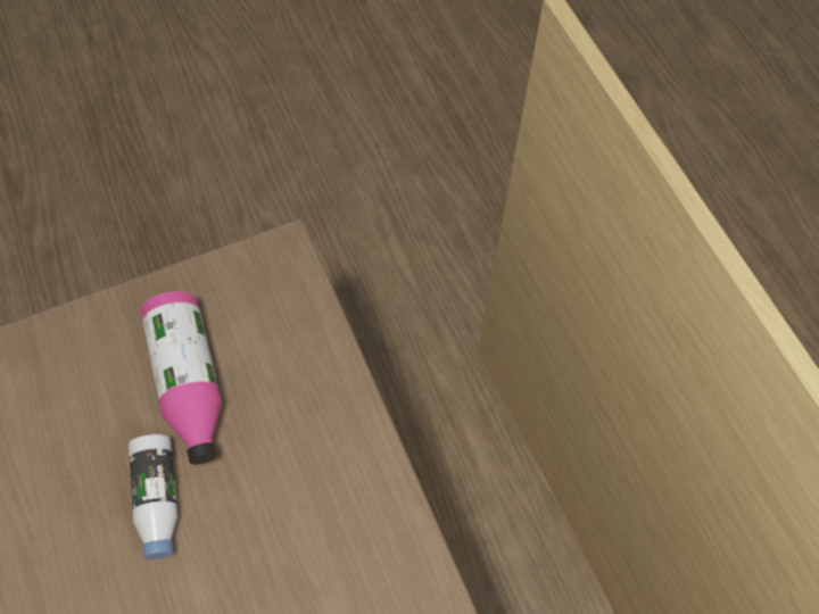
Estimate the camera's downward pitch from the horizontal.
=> Approx. 64°.
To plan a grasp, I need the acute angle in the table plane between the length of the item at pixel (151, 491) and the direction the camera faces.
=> Approx. 12°.
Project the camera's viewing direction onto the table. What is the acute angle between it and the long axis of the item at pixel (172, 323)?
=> Approx. 18°.
